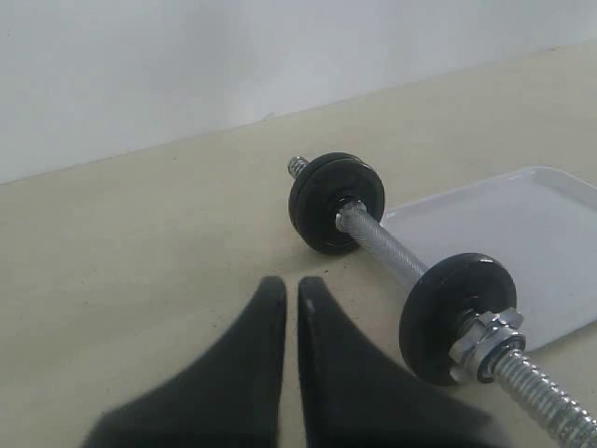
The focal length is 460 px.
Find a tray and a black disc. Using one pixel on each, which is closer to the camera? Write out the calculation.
Tray: at (529, 217), depth ≈ 46.4 cm
Black disc: at (337, 177), depth ≈ 41.0 cm
Compare the depths: 41.0 < 46.4
Answer: black disc
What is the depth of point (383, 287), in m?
0.392
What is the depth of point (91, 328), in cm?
37.9
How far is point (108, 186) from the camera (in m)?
0.593
